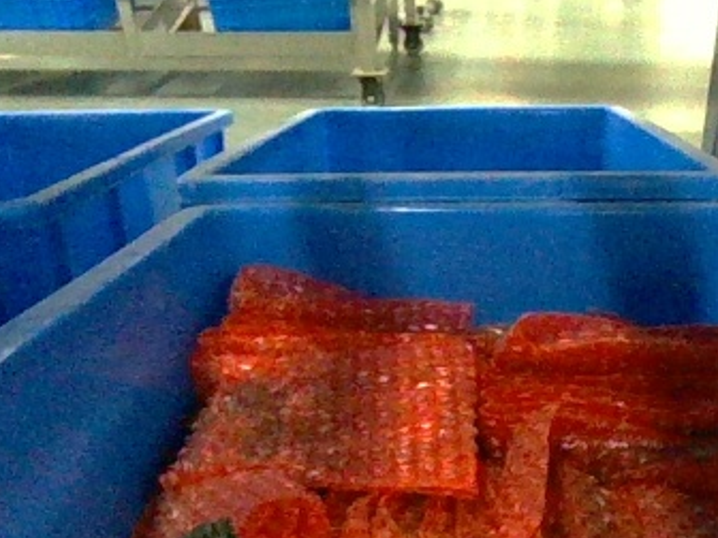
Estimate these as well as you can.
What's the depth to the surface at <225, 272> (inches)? 20.7in.
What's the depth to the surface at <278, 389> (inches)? 16.9in.
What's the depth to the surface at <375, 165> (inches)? 38.3in.
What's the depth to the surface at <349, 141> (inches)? 38.1in.
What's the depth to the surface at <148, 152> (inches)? 29.6in.
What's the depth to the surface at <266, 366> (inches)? 17.8in.
